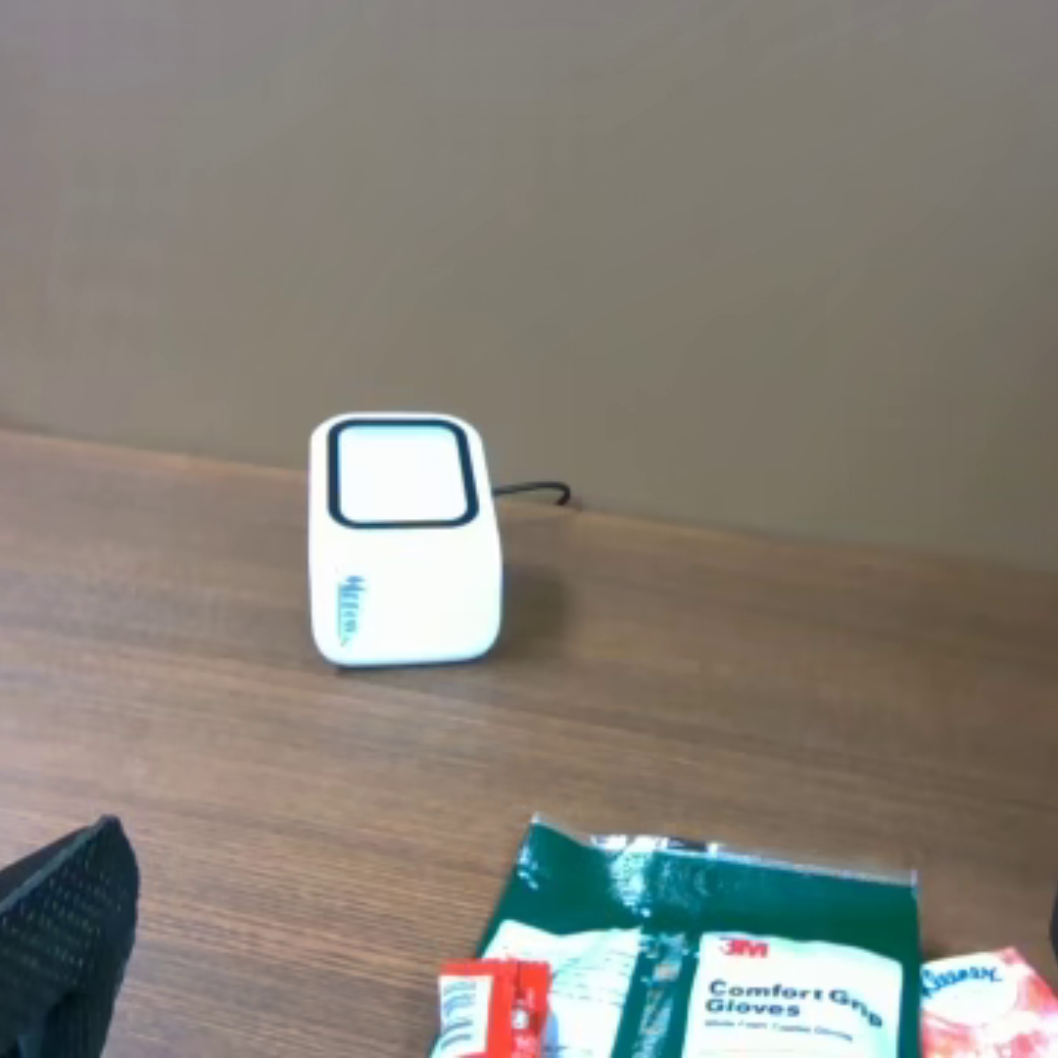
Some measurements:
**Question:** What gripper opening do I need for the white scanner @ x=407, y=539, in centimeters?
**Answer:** Somewhere near 8.7 cm.

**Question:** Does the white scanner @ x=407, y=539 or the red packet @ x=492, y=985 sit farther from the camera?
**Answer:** Looks like the white scanner.

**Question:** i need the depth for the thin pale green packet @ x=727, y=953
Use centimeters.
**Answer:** The depth is 28.8 cm.

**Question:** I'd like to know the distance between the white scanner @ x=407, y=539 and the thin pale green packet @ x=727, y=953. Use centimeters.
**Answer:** That's roughly 23.7 cm.

